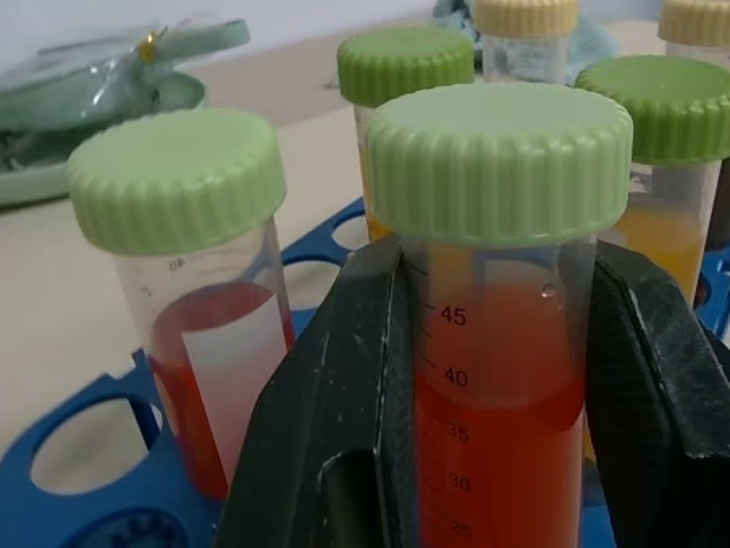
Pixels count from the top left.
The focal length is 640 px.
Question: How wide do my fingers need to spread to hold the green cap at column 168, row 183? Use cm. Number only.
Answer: 3.5

